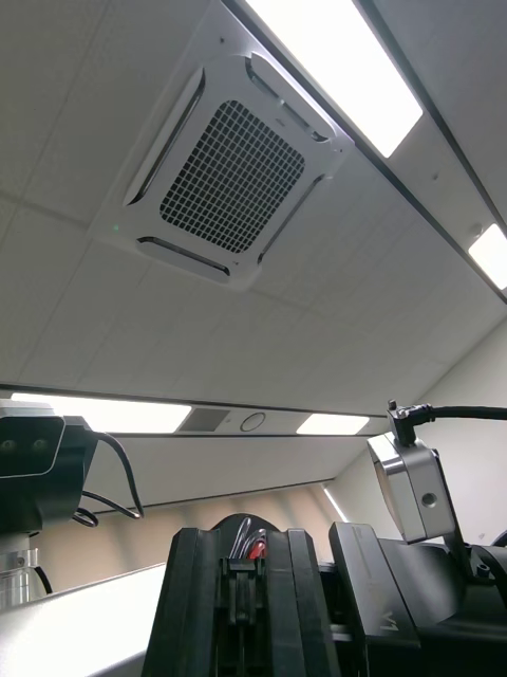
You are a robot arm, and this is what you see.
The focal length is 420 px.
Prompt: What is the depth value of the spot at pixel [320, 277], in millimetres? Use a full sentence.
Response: The distance from the camera to the spot at pixel [320, 277] is 2445 mm.

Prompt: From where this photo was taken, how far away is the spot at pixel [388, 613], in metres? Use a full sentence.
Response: The spot at pixel [388, 613] has a depth from the camera of 0.175 m.

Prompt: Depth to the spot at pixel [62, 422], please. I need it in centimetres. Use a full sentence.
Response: Seen from the camera, the spot at pixel [62, 422] lies at a depth of 26.2 cm.

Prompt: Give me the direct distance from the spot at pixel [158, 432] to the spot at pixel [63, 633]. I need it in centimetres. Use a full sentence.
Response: As the crow flies, the spot at pixel [158, 432] to the spot at pixel [63, 633] is 256.5 cm.

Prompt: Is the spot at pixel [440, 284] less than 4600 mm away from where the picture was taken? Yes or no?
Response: Yes.

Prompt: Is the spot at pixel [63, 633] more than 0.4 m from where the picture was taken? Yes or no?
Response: No.

